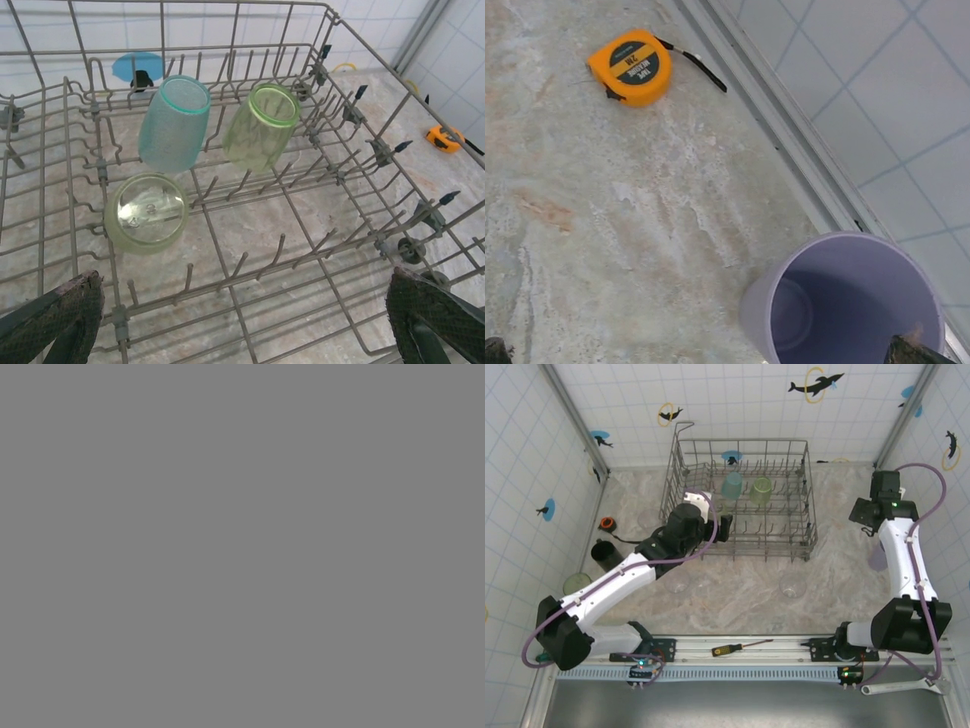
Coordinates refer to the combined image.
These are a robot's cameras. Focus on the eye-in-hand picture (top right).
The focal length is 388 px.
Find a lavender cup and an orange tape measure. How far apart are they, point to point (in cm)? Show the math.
Lavender cup: at (843, 326), depth ~ 26.1 cm
Orange tape measure: at (633, 68), depth ~ 31.5 cm
Difference in the image plane ~ 24.6 cm
Depth difference = 31.5 - 26.1 = 5.4 cm
Distance = sqrt(difference in the image plane**2 + depth difference**2) = sqrt(24.6**2 + 5.4**2) = 25.2 cm
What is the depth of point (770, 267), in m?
0.311
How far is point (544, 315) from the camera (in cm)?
29.1
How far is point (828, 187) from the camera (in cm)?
34.5
